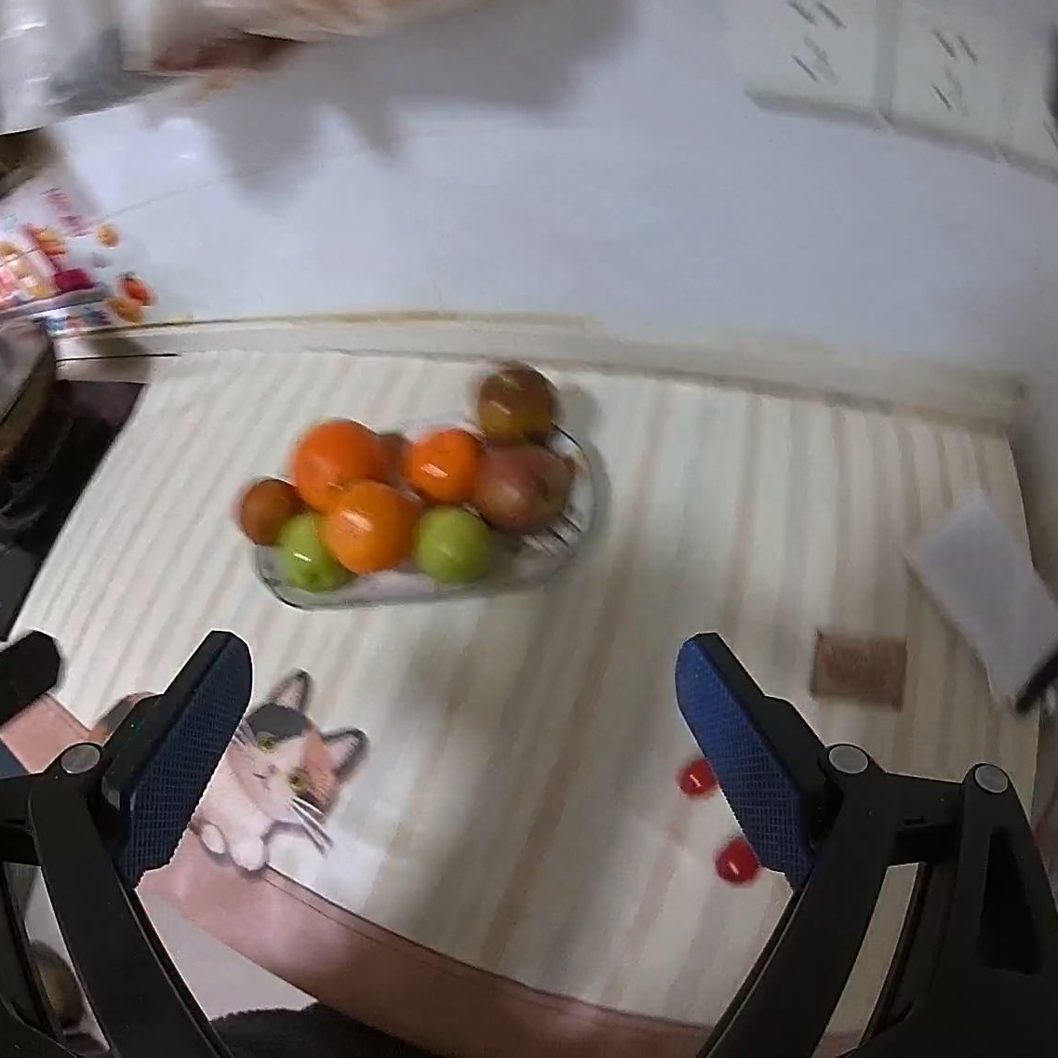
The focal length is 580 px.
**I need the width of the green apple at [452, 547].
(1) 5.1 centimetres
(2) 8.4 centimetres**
(1)

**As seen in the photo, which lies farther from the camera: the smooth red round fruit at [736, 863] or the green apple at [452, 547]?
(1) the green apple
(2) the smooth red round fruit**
(1)

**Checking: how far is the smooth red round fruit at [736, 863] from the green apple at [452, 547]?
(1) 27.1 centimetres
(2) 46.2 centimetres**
(1)

